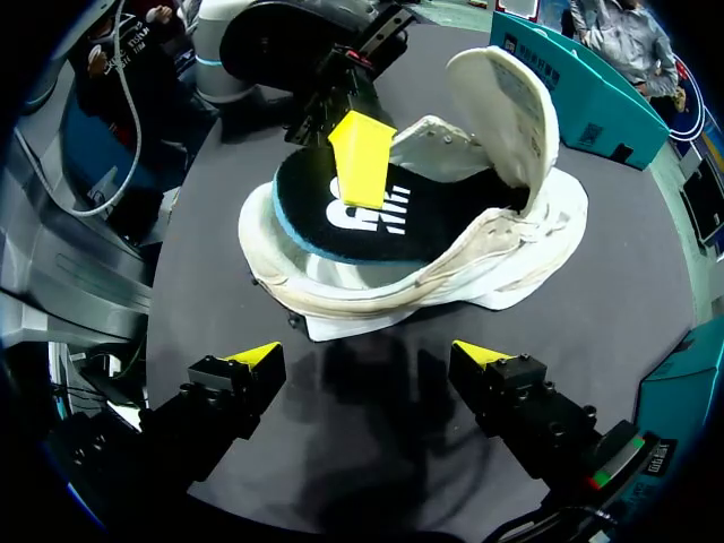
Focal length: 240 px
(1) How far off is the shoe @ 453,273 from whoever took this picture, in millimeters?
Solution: 103
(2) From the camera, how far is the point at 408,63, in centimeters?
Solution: 35.3
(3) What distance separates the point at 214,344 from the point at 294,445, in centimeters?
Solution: 12.2
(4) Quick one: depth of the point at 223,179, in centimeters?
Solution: 27.4
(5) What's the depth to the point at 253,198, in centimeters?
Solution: 9.8
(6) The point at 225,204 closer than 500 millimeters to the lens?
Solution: Yes
